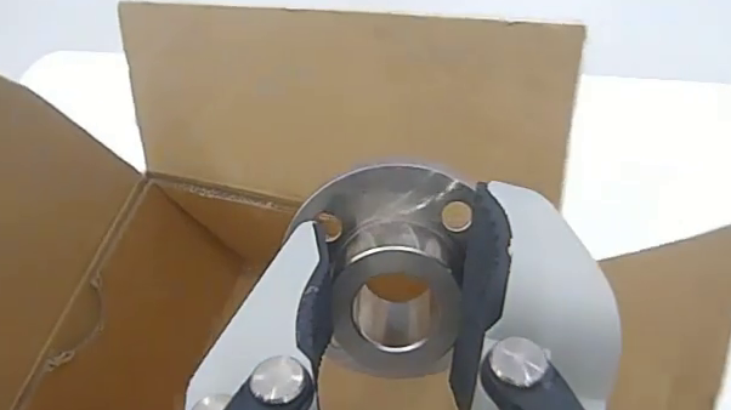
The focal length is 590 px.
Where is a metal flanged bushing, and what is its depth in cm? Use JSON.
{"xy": [396, 225], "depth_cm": 13.3}
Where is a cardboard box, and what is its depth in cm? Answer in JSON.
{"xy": [45, 296], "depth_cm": 39.4}
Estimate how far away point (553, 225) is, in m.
0.112
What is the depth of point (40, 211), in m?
0.383
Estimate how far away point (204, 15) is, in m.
0.363
